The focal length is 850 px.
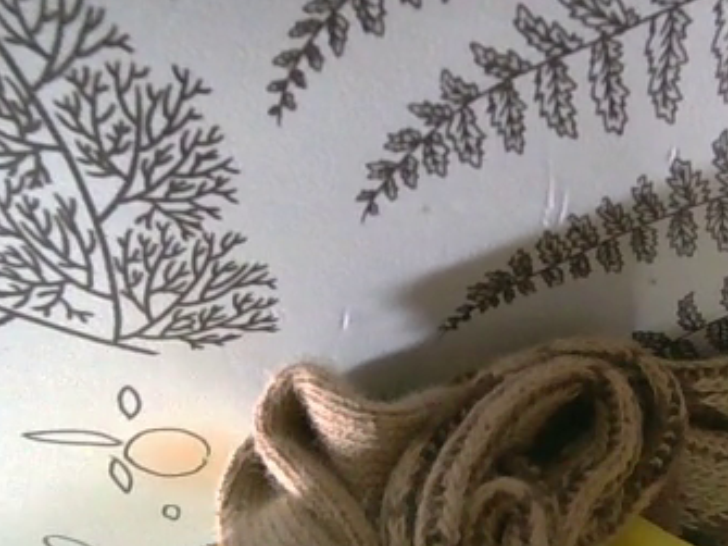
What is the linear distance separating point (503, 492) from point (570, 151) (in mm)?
31

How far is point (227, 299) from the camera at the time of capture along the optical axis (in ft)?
0.269

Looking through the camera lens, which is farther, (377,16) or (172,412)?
(172,412)

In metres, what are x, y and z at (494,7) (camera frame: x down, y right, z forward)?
(-0.020, 0.010, 0.063)

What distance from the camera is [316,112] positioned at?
68mm

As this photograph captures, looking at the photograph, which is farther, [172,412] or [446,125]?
[172,412]

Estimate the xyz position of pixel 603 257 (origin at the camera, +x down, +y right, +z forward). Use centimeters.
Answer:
(-0.2, 2.4, 8.2)

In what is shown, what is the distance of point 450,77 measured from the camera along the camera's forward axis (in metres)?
0.067

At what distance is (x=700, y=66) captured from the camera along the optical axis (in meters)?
0.068

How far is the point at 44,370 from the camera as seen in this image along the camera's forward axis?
0.283ft

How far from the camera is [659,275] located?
0.277ft

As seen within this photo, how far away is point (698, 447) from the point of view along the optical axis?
0.293ft

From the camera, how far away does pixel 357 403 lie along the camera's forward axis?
0.273 ft

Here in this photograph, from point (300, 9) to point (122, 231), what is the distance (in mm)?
26

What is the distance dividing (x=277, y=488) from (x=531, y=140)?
0.139 ft

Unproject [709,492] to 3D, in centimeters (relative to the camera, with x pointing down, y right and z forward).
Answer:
(2.4, 3.8, 9.1)

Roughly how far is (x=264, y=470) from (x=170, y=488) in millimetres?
18

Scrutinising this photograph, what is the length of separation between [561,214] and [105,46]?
4.2 centimetres

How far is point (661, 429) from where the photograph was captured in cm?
8.4
